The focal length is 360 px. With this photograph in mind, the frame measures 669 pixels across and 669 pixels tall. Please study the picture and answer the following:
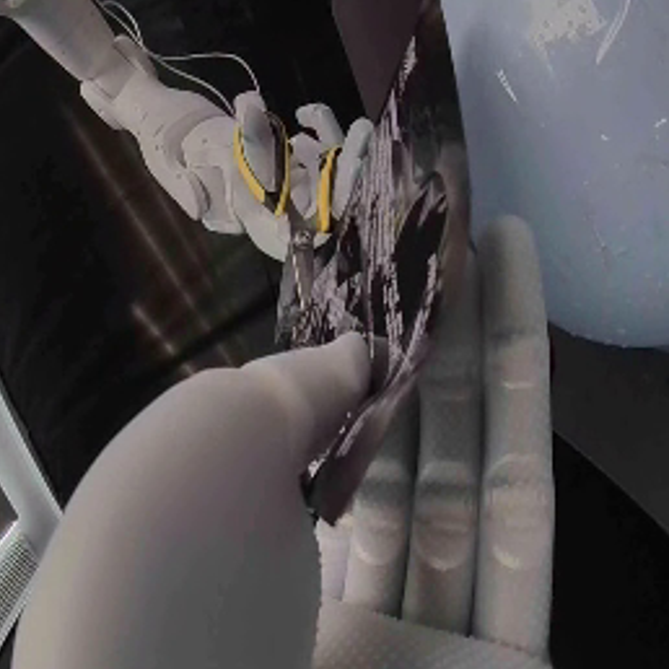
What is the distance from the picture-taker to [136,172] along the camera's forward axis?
1.108 m

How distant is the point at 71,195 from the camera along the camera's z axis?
41.33 inches

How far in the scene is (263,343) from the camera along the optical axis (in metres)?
1.272

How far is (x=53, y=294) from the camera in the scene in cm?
106.9

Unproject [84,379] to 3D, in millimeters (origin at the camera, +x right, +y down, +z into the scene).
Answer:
(-961, 103, 1136)

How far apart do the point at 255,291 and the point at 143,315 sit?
1.378ft

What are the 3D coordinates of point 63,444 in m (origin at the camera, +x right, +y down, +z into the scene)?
(-1.111, 0.320, 1.135)

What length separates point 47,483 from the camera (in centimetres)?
111.0

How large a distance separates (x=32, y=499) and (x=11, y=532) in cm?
15.7

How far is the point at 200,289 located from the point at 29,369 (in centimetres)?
77.1

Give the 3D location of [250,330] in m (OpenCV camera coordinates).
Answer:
(-0.307, -0.017, 1.278)

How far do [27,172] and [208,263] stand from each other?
78.8cm

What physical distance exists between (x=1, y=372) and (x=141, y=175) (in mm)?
888

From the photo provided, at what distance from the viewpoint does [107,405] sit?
1.168m

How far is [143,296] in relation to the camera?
1168 millimetres

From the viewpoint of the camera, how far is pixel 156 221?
1.151 metres

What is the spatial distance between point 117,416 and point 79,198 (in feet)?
2.265

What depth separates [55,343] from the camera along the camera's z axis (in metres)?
1.091
